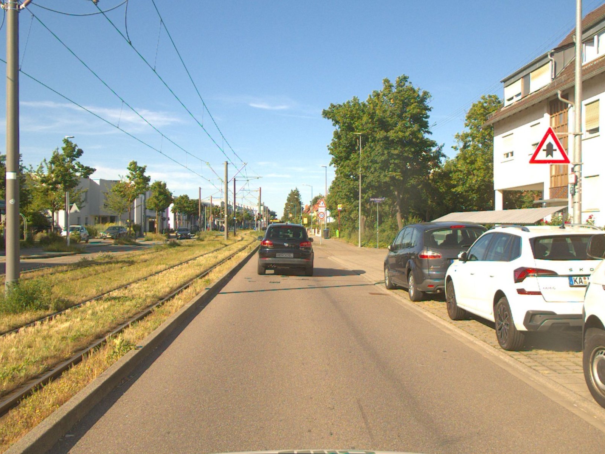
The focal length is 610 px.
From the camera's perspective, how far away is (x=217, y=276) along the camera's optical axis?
59.7 ft

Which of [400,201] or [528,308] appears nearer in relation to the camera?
[528,308]

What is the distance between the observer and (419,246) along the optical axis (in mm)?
12897

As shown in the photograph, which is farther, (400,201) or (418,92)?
(400,201)

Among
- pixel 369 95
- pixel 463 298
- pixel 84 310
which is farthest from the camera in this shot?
pixel 369 95

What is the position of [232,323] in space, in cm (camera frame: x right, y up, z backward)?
(-112, -147, -975)

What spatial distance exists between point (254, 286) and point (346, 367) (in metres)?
9.35

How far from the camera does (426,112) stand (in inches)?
1856

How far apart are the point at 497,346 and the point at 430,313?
3145 millimetres

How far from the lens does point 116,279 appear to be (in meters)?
17.7

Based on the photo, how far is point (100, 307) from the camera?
37.3 feet

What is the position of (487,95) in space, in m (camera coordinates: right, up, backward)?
(14.38, 9.73, -47.57)

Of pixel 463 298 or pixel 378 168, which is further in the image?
pixel 378 168

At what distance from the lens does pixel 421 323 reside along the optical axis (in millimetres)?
10226

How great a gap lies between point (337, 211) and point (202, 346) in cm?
6115

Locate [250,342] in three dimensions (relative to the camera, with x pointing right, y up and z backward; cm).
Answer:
(-70, -148, -825)

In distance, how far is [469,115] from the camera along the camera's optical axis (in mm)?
49108

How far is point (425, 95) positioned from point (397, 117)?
10.6 feet

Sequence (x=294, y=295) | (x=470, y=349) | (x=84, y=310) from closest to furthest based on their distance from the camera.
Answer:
(x=470, y=349)
(x=84, y=310)
(x=294, y=295)

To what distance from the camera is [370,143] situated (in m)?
47.2

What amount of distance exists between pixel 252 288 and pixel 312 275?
4513 millimetres

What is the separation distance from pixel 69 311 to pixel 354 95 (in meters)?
42.2

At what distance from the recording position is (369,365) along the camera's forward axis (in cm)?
700
